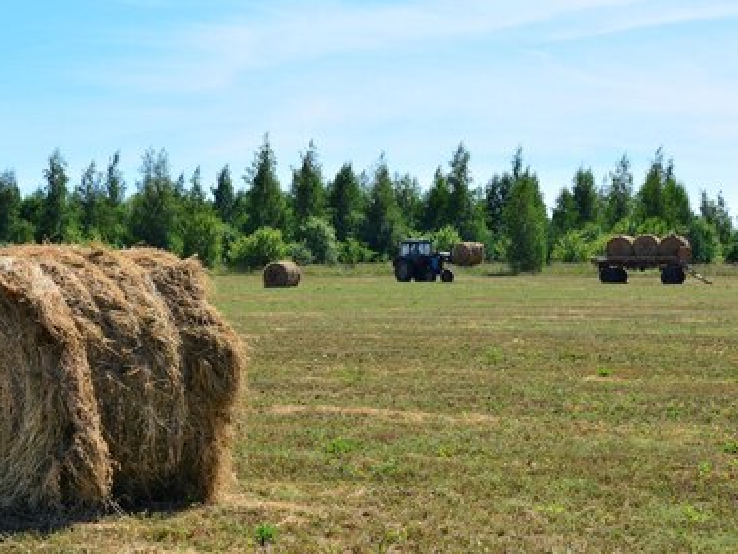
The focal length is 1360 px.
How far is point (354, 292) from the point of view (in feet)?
201

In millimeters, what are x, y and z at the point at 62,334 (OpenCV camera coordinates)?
(-2632, 495, 11712)

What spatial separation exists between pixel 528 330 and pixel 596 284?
38.8m

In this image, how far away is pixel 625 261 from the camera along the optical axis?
78602 mm

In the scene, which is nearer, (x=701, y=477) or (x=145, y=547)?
(x=145, y=547)

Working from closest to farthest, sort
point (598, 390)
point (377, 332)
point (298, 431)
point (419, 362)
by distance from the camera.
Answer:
point (298, 431) < point (598, 390) < point (419, 362) < point (377, 332)

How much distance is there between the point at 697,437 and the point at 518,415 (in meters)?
2.77

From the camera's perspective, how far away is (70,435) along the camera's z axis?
11.7m

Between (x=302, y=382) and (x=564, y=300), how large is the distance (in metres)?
31.0

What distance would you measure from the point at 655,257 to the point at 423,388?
190 feet

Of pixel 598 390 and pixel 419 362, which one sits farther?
pixel 419 362

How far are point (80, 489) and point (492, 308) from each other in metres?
35.2

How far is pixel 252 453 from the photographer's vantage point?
15431mm

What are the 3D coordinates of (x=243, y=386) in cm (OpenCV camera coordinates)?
(-123, 106, 1323)

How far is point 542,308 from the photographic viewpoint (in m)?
46.4

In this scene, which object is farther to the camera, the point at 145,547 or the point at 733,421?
the point at 733,421

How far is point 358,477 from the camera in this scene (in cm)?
1388

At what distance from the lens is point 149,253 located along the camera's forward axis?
44.1 ft

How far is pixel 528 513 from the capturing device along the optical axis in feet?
39.4

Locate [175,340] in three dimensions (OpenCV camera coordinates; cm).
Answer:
(-180, 59, 1264)

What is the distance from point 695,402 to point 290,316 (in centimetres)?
2238

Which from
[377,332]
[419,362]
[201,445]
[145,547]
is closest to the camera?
[145,547]

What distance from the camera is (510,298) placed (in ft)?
178
